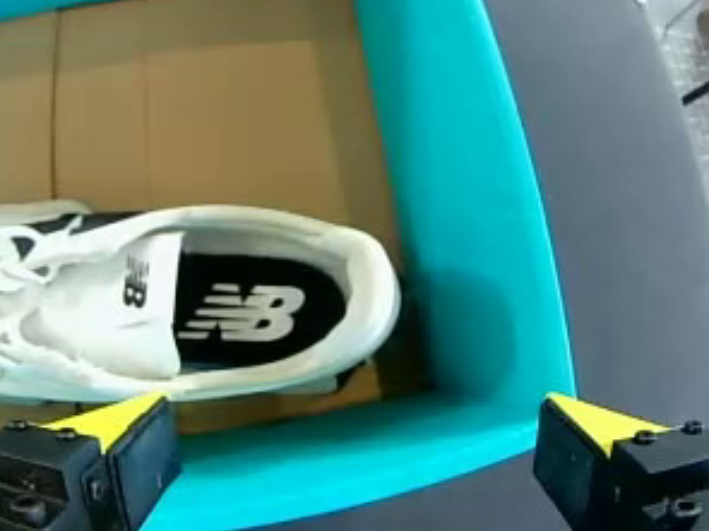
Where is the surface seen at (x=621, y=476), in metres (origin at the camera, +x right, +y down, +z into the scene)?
(0.044, 0.037, 0.072)

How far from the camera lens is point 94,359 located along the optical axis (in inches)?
6.85

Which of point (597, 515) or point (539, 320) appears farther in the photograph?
point (539, 320)

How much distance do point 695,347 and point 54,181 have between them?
19.92 inches

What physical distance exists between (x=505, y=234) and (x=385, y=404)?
5.21 inches

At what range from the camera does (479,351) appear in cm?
23.7

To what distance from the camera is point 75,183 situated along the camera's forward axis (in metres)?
0.269

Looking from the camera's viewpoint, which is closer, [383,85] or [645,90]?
[383,85]

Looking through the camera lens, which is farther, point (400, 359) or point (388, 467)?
point (400, 359)

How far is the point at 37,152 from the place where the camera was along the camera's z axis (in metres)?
0.264

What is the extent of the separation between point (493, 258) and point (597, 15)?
1.098ft

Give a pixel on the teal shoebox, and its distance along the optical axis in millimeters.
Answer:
(433, 133), 246 millimeters

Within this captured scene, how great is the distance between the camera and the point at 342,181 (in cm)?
30.9

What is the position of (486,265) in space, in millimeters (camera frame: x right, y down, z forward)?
(58, 1, 219)

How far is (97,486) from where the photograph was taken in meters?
0.075

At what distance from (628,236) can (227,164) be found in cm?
30.6

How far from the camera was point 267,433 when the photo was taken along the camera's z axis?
0.254 m

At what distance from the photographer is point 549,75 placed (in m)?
0.366
